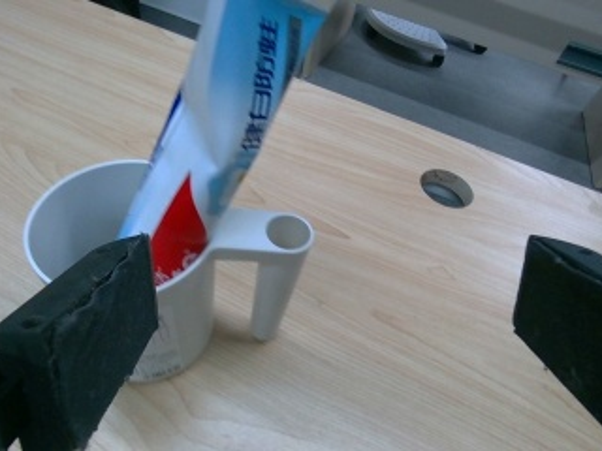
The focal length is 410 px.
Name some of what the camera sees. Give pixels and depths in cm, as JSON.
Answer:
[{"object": "tube", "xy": [222, 121], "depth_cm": 13.3}, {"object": "cup", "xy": [72, 224], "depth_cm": 18.7}]

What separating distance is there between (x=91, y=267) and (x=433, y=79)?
1926 millimetres

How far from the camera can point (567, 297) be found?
0.076m

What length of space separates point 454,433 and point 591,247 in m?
0.228

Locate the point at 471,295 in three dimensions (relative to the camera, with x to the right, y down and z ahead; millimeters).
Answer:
(124, 51, 296)

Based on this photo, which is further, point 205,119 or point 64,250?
point 64,250

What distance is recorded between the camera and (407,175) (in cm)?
37.3

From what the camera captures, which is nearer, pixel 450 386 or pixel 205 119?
pixel 205 119

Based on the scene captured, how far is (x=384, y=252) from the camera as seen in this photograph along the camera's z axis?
1.013ft

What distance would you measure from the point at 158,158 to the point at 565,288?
0.137 metres

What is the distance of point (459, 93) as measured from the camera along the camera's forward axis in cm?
174.4

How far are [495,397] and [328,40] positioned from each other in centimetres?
169.8

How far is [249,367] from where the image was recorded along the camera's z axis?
23.5 cm

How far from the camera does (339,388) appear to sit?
23.6 centimetres

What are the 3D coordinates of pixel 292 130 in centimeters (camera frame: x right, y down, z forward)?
(-0.8, -9.0, 38.8)

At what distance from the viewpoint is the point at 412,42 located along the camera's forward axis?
1820mm

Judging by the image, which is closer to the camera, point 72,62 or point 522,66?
point 72,62

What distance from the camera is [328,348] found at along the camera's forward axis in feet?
0.824
